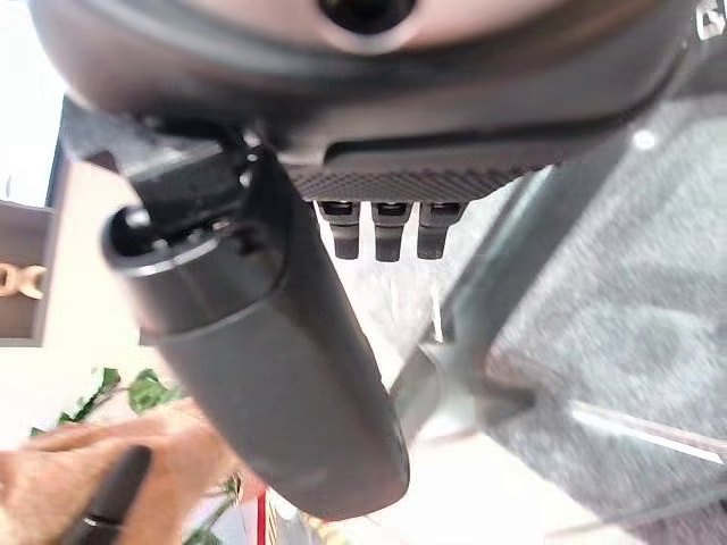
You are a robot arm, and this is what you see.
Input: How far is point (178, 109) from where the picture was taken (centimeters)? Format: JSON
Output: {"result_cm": 5.2}
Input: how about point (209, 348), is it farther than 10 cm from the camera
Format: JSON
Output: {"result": false}
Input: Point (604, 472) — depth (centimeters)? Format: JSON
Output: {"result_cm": 52.3}
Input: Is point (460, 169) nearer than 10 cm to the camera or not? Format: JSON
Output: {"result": true}
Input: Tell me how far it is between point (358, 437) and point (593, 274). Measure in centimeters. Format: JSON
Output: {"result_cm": 60.2}
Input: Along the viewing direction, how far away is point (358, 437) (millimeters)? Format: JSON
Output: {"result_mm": 95}
